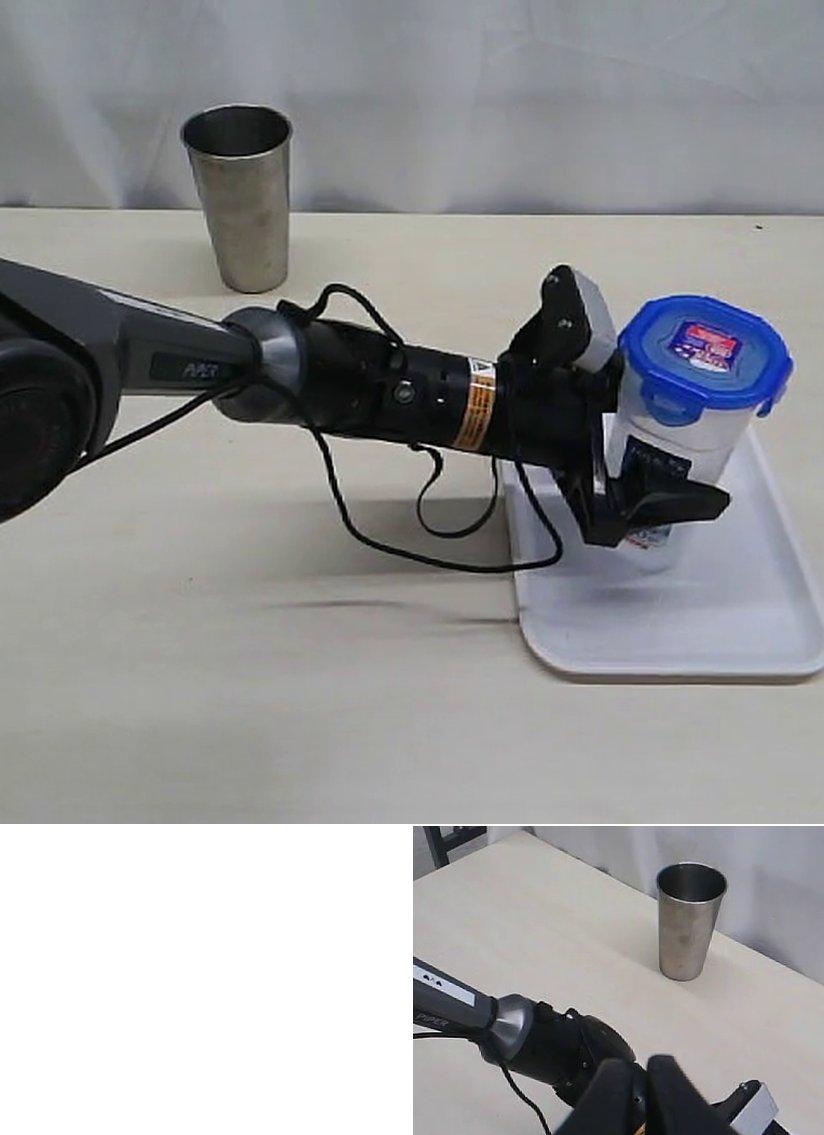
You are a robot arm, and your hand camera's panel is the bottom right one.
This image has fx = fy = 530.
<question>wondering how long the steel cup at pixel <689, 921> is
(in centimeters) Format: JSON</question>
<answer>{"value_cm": 15.8}</answer>
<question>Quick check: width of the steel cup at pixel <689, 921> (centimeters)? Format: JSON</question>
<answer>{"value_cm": 7.3}</answer>
